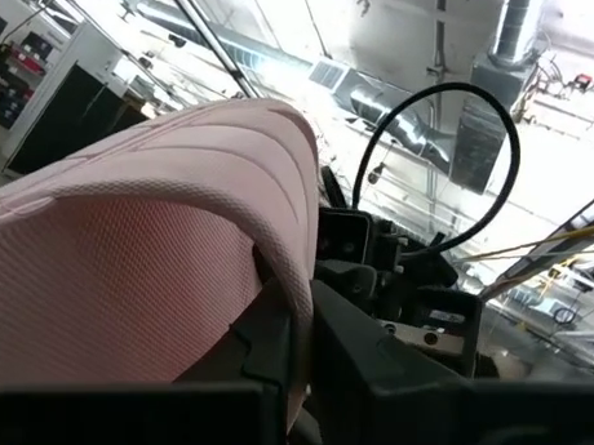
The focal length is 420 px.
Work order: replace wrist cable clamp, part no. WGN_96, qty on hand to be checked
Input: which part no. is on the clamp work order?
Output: WGN_96
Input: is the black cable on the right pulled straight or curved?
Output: It's curved into a big loop.
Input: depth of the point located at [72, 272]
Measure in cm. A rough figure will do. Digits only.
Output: 11
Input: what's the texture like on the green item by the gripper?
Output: The textured item by the gripper is pink, not green, and has a fine mesh-like weave.
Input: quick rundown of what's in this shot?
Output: A soft pink textured item is up close by a black gripper, with black hardware behind it and a white industrial ceiling with metal ducts and pipes in the background.
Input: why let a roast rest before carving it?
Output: Resting helps the meat keep more of its juices when it's cut.
